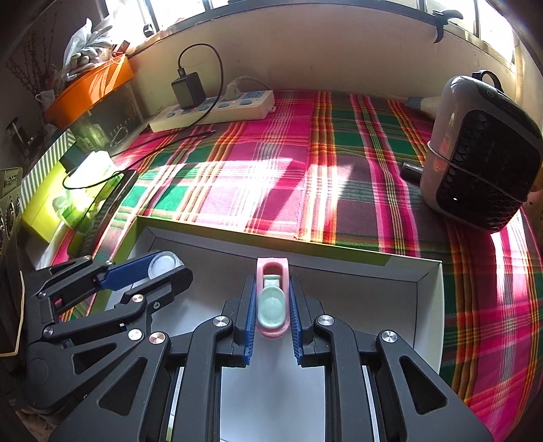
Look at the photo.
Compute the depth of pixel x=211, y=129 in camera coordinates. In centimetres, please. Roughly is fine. 30
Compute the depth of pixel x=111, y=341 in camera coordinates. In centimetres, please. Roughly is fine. 6
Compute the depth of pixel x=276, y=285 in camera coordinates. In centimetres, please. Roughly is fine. 11
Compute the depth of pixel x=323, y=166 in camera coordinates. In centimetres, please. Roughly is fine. 21
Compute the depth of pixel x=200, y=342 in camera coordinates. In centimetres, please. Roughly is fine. 6
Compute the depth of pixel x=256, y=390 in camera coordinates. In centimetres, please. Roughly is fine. 11
